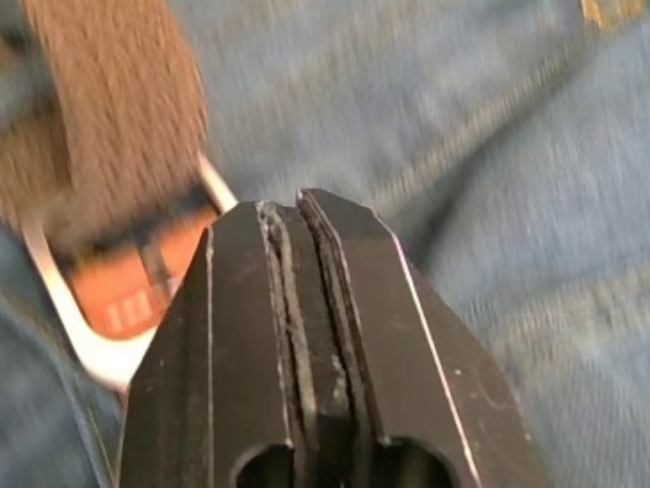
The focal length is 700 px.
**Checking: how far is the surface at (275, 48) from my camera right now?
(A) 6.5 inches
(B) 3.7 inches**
A

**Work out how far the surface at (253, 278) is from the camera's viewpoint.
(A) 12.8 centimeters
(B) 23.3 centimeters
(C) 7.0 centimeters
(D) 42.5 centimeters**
C

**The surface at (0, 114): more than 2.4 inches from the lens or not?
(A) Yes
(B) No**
A

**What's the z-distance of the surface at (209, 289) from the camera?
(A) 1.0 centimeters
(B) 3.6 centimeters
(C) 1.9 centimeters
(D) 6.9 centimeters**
D

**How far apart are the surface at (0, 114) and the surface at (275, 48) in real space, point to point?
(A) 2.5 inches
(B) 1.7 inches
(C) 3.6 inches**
A

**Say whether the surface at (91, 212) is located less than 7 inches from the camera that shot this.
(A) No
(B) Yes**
B

